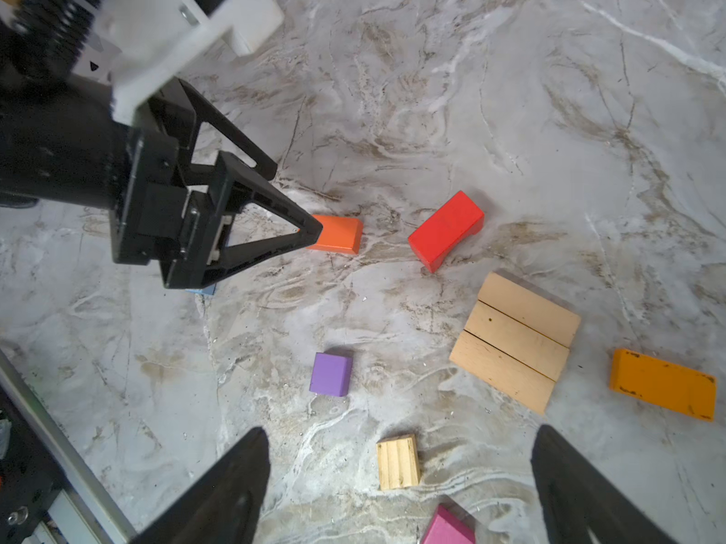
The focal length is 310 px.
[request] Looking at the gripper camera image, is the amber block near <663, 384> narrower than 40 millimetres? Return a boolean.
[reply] True
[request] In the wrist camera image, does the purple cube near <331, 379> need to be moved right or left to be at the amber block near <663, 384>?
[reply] right
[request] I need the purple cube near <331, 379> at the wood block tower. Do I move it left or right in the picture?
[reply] right
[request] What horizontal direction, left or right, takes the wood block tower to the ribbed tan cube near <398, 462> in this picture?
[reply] left
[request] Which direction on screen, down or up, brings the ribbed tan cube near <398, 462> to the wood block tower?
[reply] up
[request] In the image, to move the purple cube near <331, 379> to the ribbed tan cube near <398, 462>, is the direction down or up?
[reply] down
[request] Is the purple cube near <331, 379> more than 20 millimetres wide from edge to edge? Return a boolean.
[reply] True
